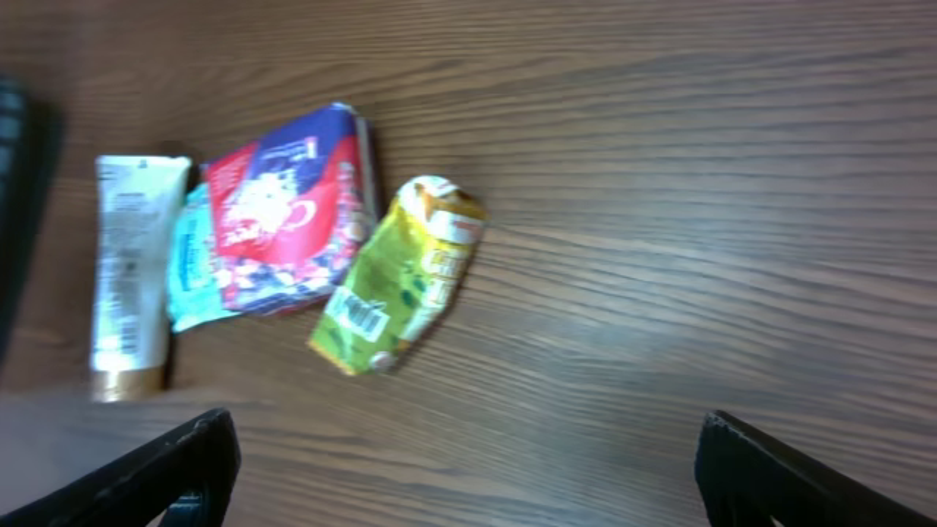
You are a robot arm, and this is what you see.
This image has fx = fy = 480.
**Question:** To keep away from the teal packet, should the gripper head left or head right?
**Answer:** right

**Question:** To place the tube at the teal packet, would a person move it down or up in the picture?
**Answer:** down

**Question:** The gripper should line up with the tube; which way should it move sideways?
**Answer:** left

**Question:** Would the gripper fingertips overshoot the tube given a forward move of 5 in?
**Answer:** no

